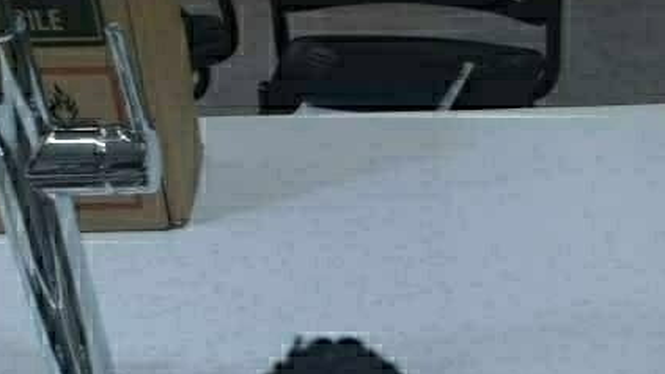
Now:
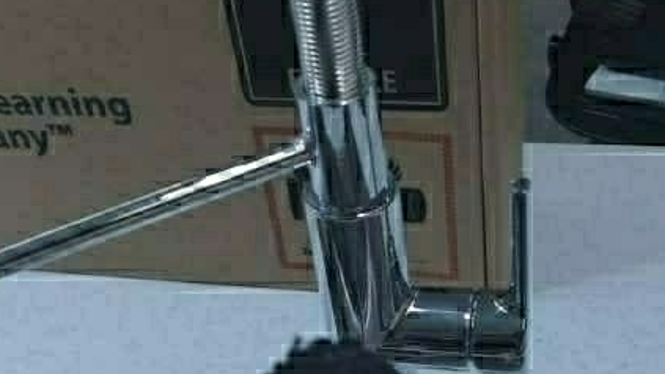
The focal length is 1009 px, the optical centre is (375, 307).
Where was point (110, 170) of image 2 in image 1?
out of view
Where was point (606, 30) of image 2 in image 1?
[309, 74]
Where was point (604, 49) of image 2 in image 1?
[307, 88]
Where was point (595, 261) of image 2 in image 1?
[265, 191]
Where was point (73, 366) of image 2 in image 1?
out of view
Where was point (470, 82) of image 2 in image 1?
[126, 17]
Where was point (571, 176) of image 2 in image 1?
[247, 136]
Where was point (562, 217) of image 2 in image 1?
[238, 164]
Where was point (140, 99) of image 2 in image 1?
out of view
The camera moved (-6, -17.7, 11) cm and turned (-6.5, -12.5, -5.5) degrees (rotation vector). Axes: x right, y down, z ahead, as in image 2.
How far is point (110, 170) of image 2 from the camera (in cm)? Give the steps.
Match in image 1: out of view, so can't triangulate
Depth by eye ≈ 78.6 cm
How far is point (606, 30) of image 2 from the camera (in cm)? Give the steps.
Match in image 1: (309, 74)
Lens distortion: small
Corrected for the turn = (309, 74) rotated by (6.5, 12.5, 5.5) degrees = (561, -49)
Disparity in y = -49 - 30 = -79 px
Pixels from centre = -49 - 307 = -356 px
Depth = (focal length * move down - pixels from centre * move ahead) / disparity = (1009 * (-17.7) - (-356) * 11) / (-79) = (-17859.3 - (-3916)) / (-79) = -13943.3 / (-79) = 176.5 cm
